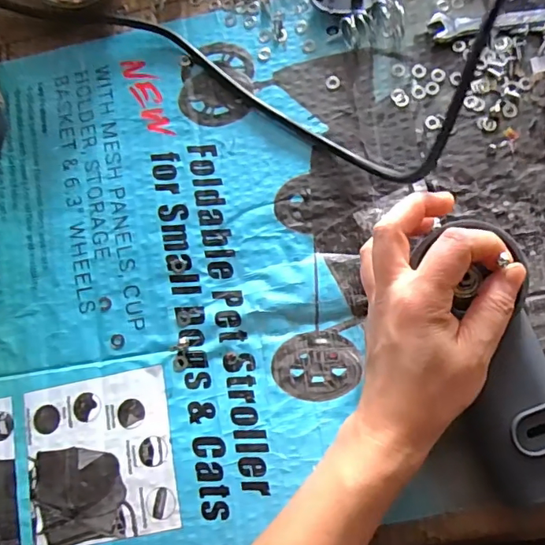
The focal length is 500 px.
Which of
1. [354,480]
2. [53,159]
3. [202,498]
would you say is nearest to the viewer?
[354,480]

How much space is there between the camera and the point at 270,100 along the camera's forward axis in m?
0.371

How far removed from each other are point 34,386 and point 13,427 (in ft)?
0.098

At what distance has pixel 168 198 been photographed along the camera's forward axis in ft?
1.209

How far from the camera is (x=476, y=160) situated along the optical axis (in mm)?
341

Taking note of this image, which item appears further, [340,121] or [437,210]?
[340,121]

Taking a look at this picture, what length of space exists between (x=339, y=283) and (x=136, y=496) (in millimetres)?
192

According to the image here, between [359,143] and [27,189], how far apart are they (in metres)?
0.249

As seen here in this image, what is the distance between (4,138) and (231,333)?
0.764ft

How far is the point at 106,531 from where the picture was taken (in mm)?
320

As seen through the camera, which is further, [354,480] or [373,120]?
[373,120]

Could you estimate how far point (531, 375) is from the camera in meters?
0.269

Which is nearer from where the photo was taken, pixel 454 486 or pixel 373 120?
pixel 454 486

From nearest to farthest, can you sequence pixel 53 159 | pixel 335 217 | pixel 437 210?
pixel 437 210, pixel 335 217, pixel 53 159

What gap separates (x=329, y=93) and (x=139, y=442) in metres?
0.277

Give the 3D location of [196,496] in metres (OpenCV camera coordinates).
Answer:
(-0.048, 0.144, 0.317)

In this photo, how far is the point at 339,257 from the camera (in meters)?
0.341

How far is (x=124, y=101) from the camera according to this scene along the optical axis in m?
0.393

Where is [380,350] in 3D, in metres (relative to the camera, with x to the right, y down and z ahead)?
(0.060, 0.043, 0.268)

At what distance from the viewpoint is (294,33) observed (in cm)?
38.5

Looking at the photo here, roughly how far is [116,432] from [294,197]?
7.87 inches

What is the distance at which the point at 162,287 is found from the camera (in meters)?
0.355

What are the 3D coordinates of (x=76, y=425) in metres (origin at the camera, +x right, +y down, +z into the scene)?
(-0.130, 0.104, 0.341)
